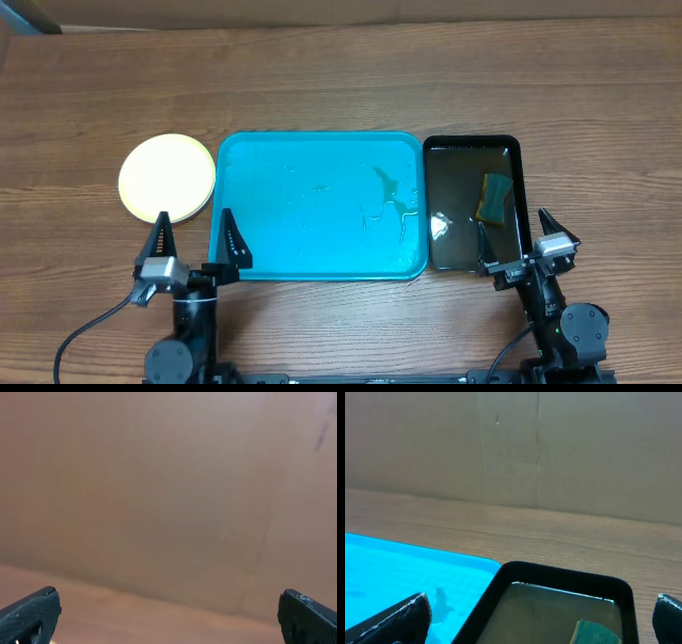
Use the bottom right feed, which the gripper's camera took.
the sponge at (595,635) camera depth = 256 mm
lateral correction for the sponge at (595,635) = 60 mm to the right
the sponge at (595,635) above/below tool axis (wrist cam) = 151 mm down
